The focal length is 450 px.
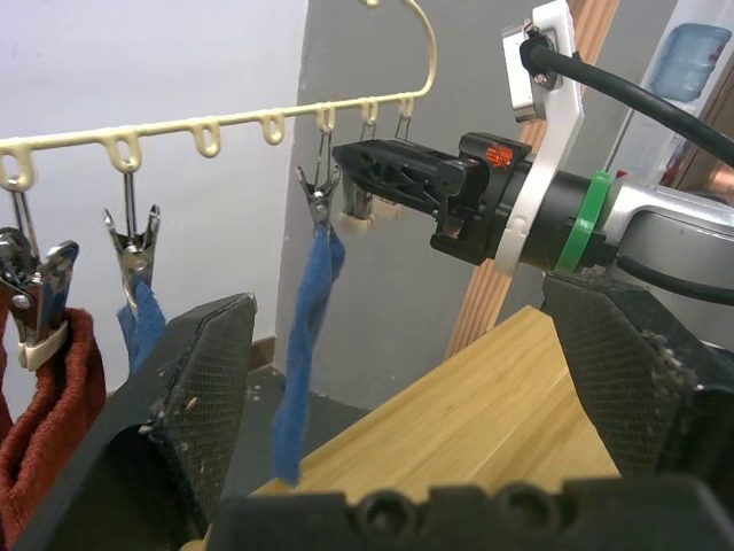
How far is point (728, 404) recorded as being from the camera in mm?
59

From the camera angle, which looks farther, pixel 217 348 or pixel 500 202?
pixel 500 202

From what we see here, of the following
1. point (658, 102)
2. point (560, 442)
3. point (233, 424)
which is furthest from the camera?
point (560, 442)

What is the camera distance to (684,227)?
17.4cm

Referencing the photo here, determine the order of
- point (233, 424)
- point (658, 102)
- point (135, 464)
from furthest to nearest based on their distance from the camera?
point (658, 102)
point (233, 424)
point (135, 464)

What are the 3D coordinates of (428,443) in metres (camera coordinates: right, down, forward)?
(0.054, 0.152, 0.398)

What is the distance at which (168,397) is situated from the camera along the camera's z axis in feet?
0.21

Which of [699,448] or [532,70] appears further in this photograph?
[532,70]

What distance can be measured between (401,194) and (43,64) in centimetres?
74.5

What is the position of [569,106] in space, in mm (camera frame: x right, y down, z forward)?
(83, -68, 184)

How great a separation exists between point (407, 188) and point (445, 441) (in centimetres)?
27.2

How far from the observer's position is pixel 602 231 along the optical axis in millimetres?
187

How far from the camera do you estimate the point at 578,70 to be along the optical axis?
164mm

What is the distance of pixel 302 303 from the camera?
0.731 feet

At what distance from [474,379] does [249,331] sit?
41.0cm

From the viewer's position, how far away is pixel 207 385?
2.95 inches

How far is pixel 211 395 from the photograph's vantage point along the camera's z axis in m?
0.08

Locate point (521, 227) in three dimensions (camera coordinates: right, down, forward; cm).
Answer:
(6.8, -1.9, 19.9)

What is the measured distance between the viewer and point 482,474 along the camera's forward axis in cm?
38.0

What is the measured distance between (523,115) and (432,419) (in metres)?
0.31

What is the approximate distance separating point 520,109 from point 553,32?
0.03 m

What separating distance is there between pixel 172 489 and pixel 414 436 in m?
0.36

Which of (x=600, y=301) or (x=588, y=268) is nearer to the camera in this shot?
(x=600, y=301)
